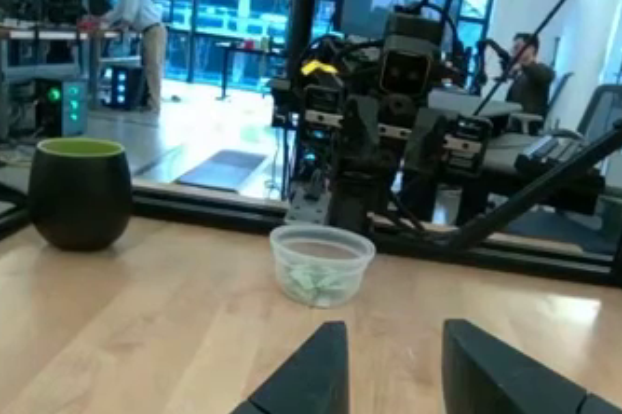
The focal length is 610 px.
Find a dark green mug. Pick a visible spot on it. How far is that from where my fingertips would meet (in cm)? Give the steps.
Where the fingertips would meet: pixel (390, 339), depth: about 11.0 cm
Dark green mug: pixel (79, 187), depth: about 59.1 cm
Ahead = object depth - fingertip depth = 59.1 - 11.0 = 48.1 cm
Right of the fingertips: about -26.1 cm
Down from the fingertips: about -6.5 cm
Straight-line distance = sqrt(ahead^2 + right^2 + down^2) = sqrt(48.1^2 + (-26.1)^2 + (-6.5)^2) = 55.1 cm
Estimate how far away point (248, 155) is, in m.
4.930
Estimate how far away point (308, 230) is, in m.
0.643
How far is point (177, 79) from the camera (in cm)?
525.6
